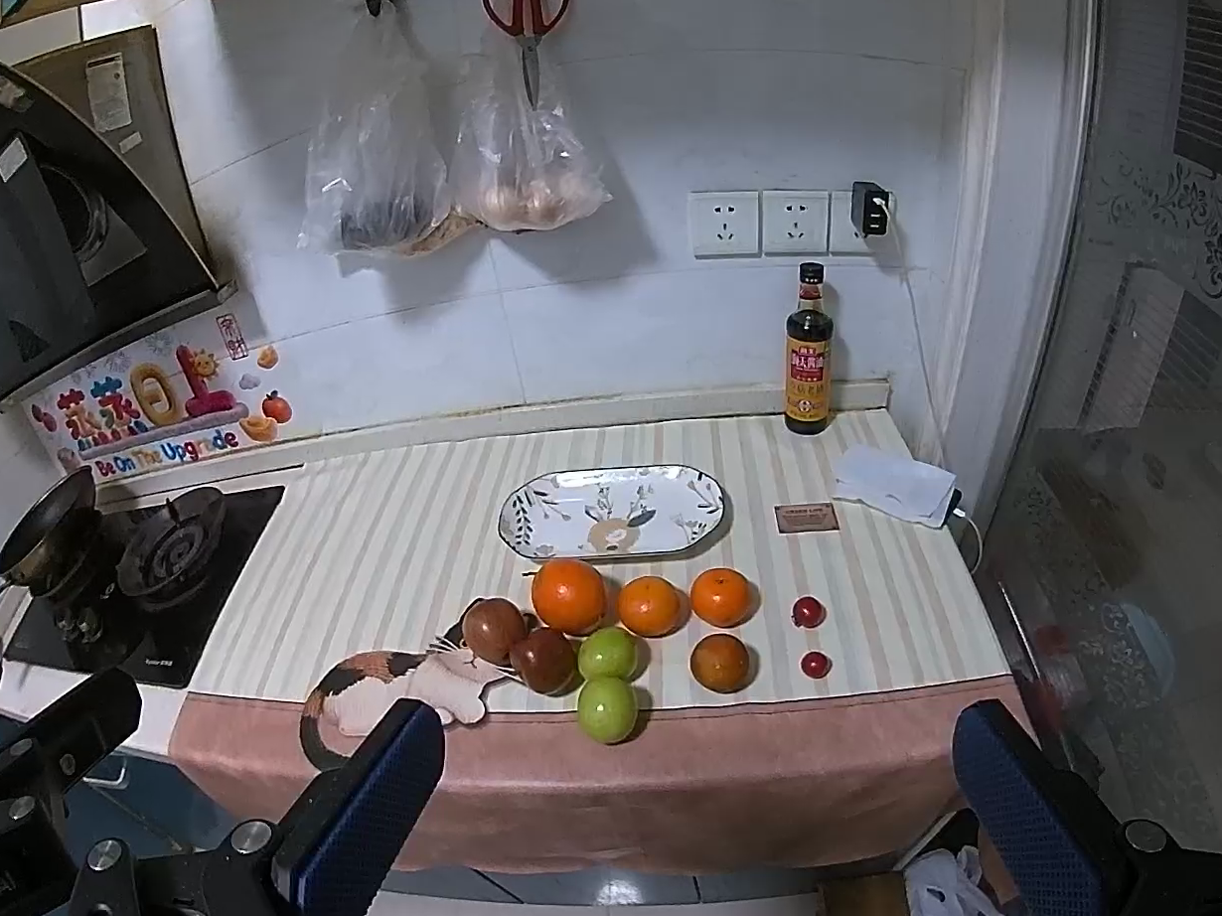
If you pull the small card at (x=799, y=519) toward the centre of the photo, on which side of it are you, left or right?

left

Which side should I shove the sauce bottle at (x=810, y=330) from, left or right, so it slides out of the frame across the more distant side edge?

right

